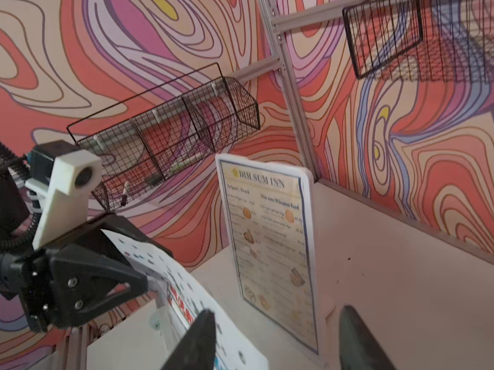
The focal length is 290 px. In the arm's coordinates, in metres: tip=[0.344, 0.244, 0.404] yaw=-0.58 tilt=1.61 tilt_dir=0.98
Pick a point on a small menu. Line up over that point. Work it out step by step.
Small menu: at (265, 190)
Going straight down, the gripper lands: below the image
Gap right in the image ≈ -0.061 m
Gap up in the image ≈ 0.332 m
Image right, in the arm's axes = (cos(yaw), sin(yaw)) = (cos(-0.58), sin(-0.58)) = (0.836, -0.548)
Image up, in the arm's axes = (-sin(yaw), cos(yaw)) = (0.548, 0.836)
Move = gap right × image right + gap up × image up = -0.061 × (0.836, -0.548) + 0.332 × (0.548, 0.836) = (0.131, 0.311) m
New position = tip + move = (0.344, 0.244) + (0.131, 0.311) = (0.475, 0.555) m
Length of the move = √(0.131² + 0.311²) = 0.337 m
Lined up already (within 0.02 m)? 0.337 ≥ 0.02, so no
